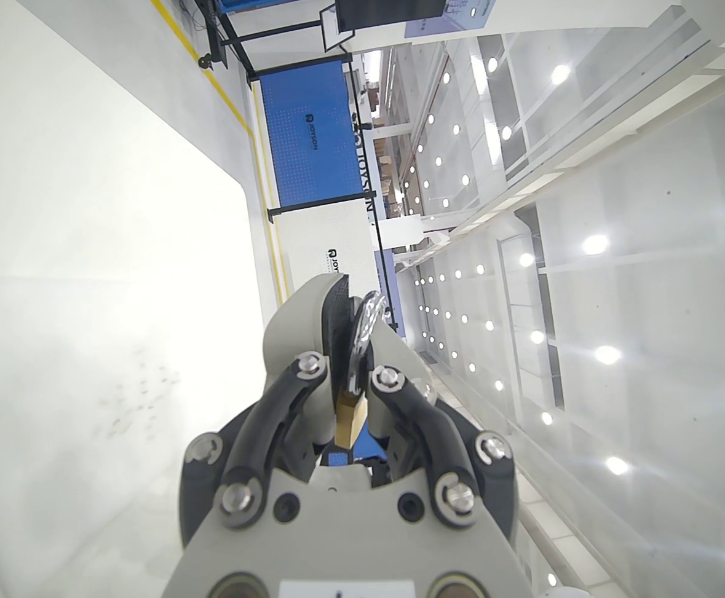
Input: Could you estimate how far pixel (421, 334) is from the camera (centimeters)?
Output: 994 centimeters.
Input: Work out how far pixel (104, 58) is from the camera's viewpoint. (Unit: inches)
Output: 42 inches.
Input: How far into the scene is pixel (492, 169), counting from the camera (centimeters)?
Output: 696 centimeters.
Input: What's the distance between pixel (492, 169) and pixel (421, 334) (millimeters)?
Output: 5282 millimeters.
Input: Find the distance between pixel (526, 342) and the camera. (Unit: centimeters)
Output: 758 centimeters.
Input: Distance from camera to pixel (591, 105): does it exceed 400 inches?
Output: No.
